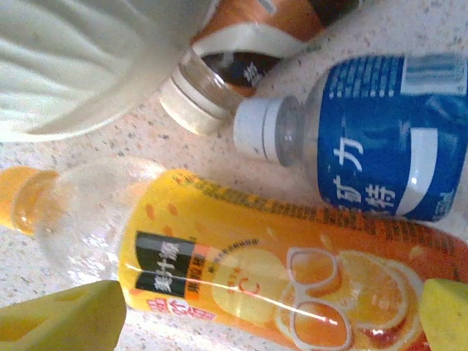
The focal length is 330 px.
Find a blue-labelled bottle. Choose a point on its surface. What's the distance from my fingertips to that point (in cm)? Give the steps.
Where the fingertips would meet: at (271, 295), depth: about 9.3 cm
Blue-labelled bottle: at (418, 138), depth: about 10.0 cm
Forward = object depth - fingertip depth = 10.0 - 9.3 = 0.7 cm
Right of the fingertips: about 4.6 cm
Down from the fingertips: about -4.6 cm
Total distance = sqrt(forward^2 + right^2 + down^2) = sqrt(0.7^2 + 4.6^2 + (-4.6)^2) = 6.5 cm
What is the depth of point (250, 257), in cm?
11.4
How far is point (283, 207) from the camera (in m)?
0.13
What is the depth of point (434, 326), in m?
0.09
